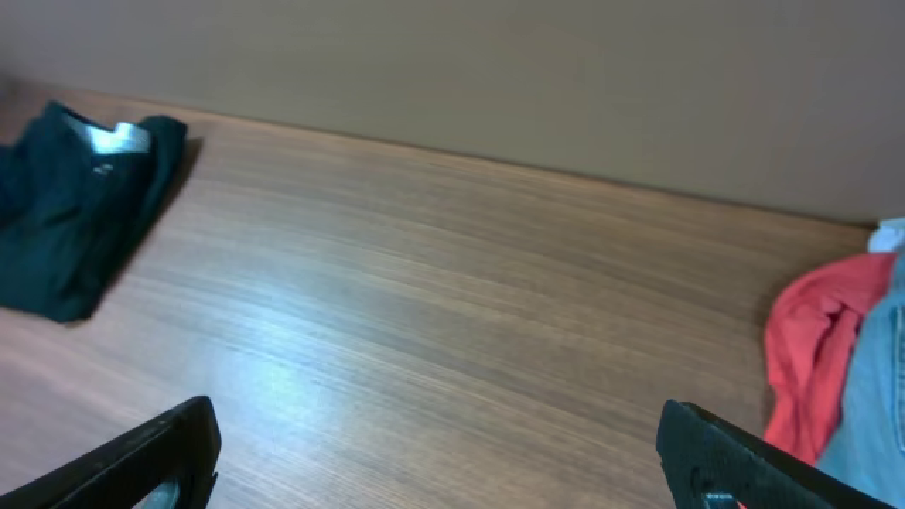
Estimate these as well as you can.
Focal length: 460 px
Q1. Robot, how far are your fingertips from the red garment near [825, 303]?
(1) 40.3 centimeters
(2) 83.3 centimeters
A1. (1) 40.3 centimeters

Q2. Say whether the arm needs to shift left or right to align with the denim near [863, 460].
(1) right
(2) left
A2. (1) right

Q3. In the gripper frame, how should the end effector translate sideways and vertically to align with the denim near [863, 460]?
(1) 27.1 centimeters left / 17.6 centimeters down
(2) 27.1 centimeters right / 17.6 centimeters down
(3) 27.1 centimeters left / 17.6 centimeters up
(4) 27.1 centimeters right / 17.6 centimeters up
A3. (2) 27.1 centimeters right / 17.6 centimeters down

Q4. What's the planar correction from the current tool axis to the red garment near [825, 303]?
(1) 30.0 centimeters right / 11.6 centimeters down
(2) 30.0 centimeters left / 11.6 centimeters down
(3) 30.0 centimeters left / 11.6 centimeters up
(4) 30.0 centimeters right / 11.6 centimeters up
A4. (1) 30.0 centimeters right / 11.6 centimeters down

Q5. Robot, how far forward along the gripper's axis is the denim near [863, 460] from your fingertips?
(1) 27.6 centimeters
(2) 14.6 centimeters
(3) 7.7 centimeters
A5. (2) 14.6 centimeters

